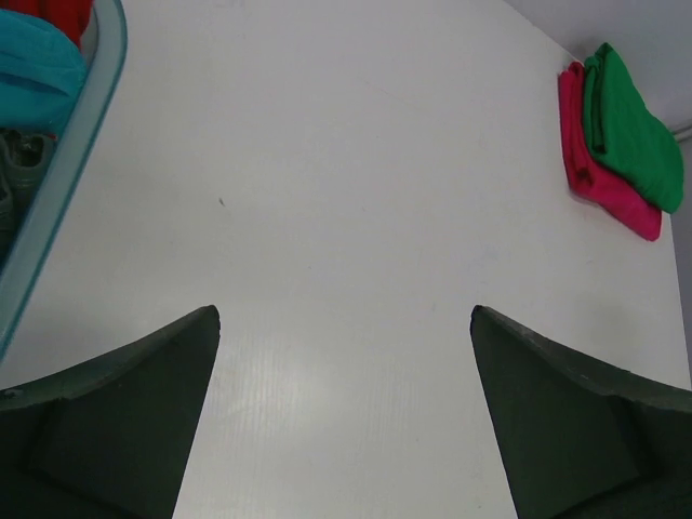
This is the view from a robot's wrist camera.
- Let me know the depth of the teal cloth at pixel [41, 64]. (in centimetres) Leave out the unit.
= 20.2
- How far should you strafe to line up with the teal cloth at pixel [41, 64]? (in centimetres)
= 14.8 to the left
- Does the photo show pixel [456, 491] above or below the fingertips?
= below
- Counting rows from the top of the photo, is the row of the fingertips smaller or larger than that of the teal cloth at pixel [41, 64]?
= larger
